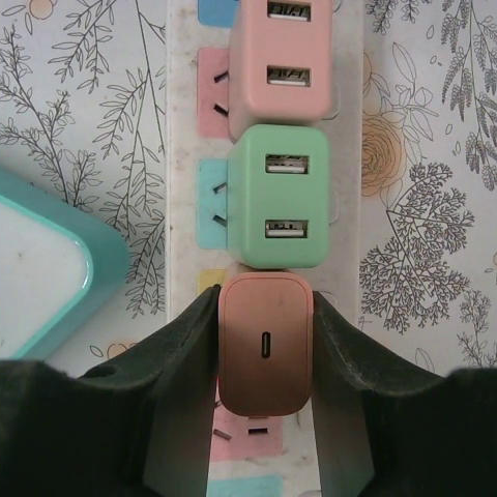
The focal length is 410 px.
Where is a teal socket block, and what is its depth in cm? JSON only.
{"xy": [7, 269], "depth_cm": 12.9}
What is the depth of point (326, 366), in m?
0.095
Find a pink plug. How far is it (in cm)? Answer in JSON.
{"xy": [282, 62], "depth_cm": 11.1}
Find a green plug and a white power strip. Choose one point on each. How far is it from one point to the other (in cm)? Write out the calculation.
Green plug: at (279, 198), depth: about 11.3 cm
White power strip: at (184, 207), depth: about 15.3 cm
Difference in the image plane: about 3.4 cm
Depth difference = 15.3 - 11.3 = 4.0 cm
Distance = sqrt(difference in the image plane^2 + depth difference^2) = sqrt(3.4^2 + 4.0^2) = 5.2 cm
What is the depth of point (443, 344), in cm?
20.8
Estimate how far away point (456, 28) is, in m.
0.201
